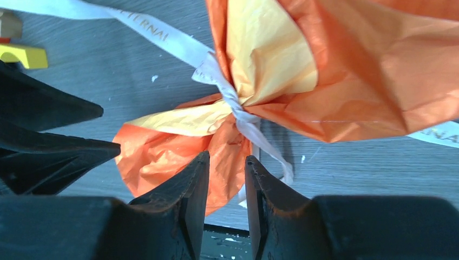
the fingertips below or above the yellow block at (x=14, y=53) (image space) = below
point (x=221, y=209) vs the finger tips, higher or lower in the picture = lower
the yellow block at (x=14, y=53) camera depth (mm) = 313
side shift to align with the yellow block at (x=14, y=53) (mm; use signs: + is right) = -289
